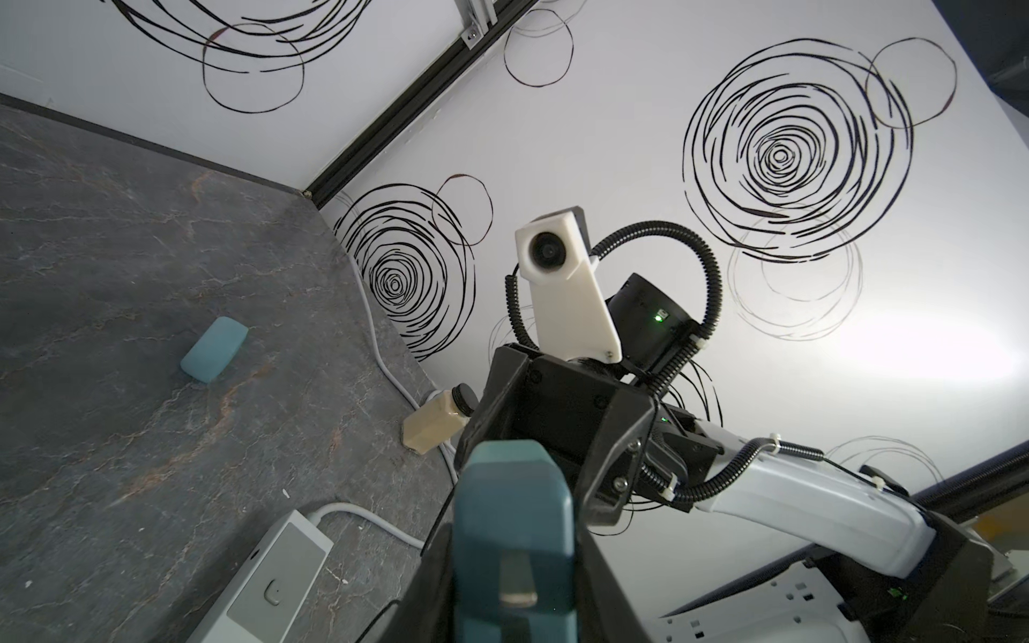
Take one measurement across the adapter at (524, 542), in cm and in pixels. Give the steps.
True span: about 2.5 cm
Opposite edges: (450, 545), (574, 540)
Span in pixels = sqrt((574 - 450)^2 + (545 - 540)^2) = 124 px
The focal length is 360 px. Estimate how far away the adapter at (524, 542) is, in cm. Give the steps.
Depth = focal length * true span / span in pixels = 360 * 2.5 / 124 = 7.3 cm
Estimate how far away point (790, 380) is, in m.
0.600
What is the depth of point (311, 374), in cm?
41.9
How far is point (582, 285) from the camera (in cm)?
21.0
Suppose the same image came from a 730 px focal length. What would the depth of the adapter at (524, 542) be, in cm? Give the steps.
Depth = focal length * true span / span in pixels = 730 * 2.5 / 124 = 14.7 cm
